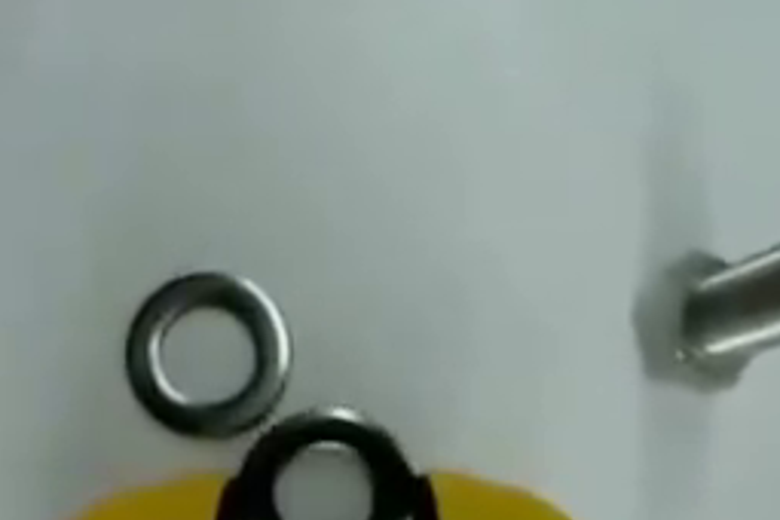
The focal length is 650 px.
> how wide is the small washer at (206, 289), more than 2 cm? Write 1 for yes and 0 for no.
1
